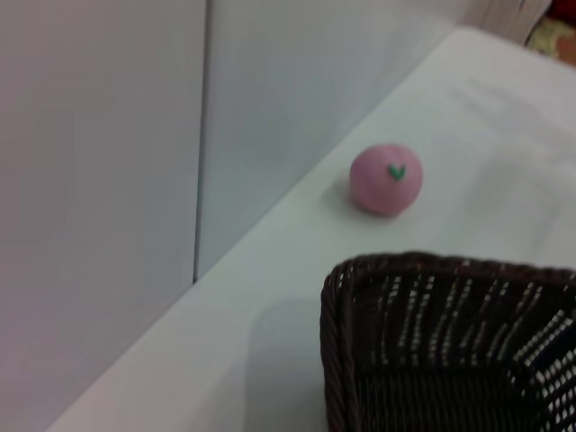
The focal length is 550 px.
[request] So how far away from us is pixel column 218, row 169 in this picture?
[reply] 14.3 inches, roughly.
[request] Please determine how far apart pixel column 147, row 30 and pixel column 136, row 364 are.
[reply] Somewhere around 8.8 inches.
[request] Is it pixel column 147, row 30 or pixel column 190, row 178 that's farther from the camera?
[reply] The farther one is pixel column 190, row 178.
